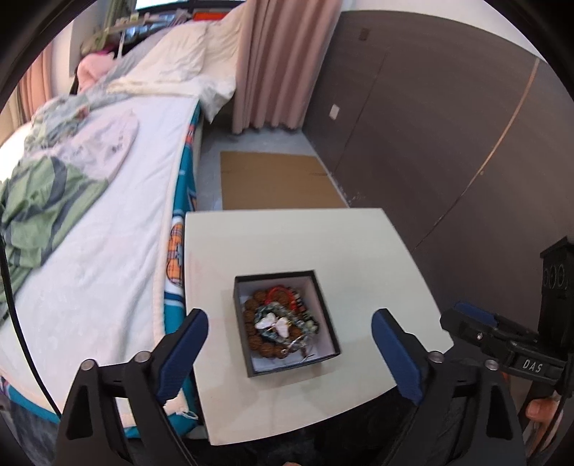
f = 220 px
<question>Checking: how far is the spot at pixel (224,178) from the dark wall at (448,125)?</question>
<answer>43.8 inches</answer>
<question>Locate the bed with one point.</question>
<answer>(107,215)</answer>
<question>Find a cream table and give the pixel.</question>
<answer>(287,244)</answer>
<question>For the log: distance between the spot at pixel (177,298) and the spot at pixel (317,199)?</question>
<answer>41.0 inches</answer>
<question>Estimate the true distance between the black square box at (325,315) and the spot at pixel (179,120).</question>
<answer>29.3 inches</answer>
